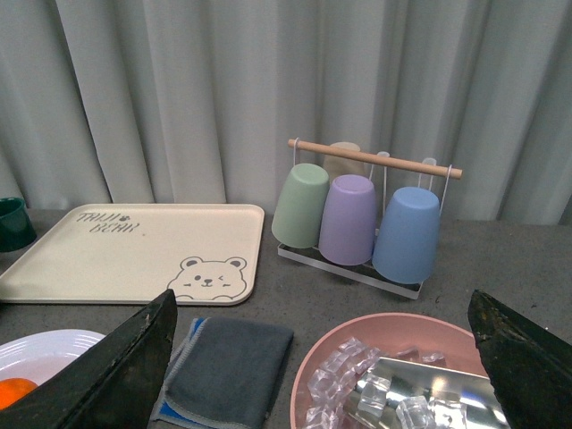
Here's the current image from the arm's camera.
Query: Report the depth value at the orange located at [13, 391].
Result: 336mm
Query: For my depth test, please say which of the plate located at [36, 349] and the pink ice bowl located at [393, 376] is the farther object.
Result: the plate
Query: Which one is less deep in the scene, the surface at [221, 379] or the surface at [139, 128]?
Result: the surface at [221, 379]
